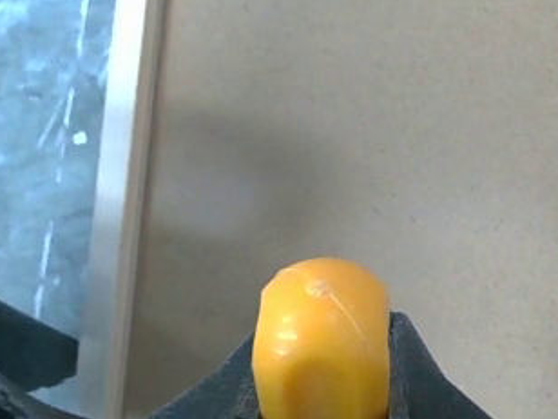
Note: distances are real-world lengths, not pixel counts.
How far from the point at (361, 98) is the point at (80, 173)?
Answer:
13.5 cm
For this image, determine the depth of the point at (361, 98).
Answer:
27.2 cm
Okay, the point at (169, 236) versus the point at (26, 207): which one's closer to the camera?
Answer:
the point at (169, 236)
